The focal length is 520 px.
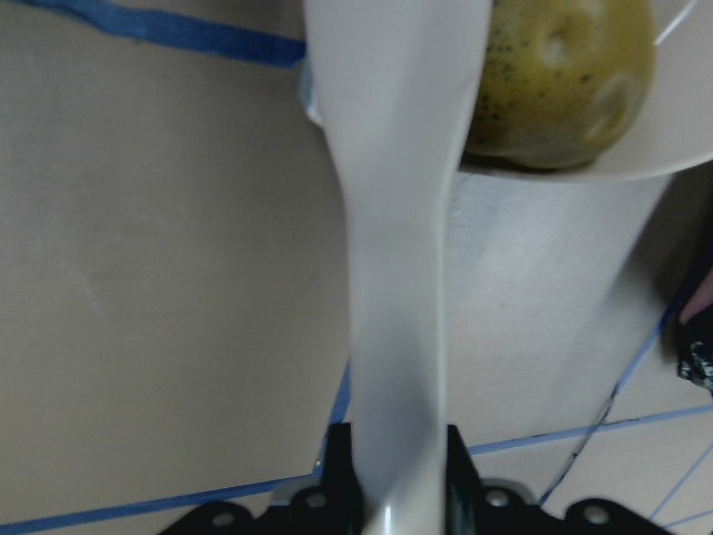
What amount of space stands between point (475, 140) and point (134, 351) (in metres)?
0.165

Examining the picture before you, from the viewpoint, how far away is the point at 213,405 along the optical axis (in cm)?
25.6

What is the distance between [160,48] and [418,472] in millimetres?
149

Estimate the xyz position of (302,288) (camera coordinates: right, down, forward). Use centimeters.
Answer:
(-2.7, 1.0, 23.8)

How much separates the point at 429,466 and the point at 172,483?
0.655 feet

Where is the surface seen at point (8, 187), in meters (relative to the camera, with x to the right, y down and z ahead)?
(-0.117, -0.026, 0.170)

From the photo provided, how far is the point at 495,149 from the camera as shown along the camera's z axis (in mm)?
175

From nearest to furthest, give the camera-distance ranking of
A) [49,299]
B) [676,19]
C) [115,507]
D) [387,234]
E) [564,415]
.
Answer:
[387,234] < [49,299] < [676,19] < [115,507] < [564,415]

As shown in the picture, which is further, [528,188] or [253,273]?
[528,188]

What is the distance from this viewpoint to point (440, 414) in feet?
0.428

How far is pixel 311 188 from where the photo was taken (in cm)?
21.2

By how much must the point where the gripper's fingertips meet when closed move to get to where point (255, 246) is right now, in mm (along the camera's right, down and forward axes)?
(-56, -67, 56)

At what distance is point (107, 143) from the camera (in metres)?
0.174

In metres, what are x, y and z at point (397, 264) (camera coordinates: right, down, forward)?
(0.009, -0.001, 0.126)

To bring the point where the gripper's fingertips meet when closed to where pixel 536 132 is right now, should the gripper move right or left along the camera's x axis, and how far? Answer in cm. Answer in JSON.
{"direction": "right", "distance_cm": 4.4}

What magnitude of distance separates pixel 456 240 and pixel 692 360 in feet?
0.784

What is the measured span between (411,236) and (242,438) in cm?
19.6

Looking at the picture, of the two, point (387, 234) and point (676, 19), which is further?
point (676, 19)

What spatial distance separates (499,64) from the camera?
0.150 m

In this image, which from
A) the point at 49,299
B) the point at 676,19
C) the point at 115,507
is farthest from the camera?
the point at 115,507

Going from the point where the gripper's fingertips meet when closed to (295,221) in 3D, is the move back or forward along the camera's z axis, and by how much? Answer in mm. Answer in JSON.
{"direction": "forward", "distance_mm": 57}

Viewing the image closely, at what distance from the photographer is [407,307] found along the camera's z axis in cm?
12.6

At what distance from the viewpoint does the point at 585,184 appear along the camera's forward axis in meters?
0.269

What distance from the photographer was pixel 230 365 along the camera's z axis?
0.246 metres

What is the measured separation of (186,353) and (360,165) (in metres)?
0.148

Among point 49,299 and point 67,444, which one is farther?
point 67,444

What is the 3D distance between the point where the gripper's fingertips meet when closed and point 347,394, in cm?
13.1
